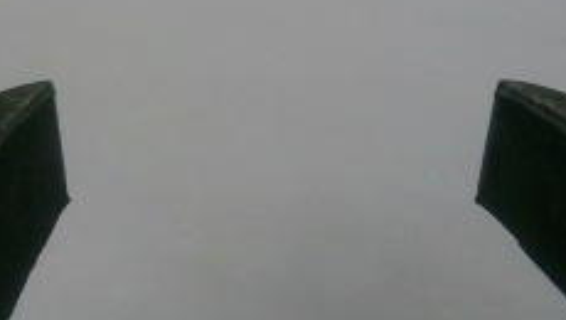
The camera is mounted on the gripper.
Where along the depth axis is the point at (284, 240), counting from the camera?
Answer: approx. 185 mm
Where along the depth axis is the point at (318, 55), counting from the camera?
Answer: approx. 260 mm
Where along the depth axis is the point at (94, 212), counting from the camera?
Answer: approx. 193 mm
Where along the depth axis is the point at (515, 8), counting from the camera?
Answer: approx. 286 mm
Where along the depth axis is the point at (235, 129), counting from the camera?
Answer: approx. 223 mm
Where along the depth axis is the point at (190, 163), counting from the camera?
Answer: approx. 210 mm
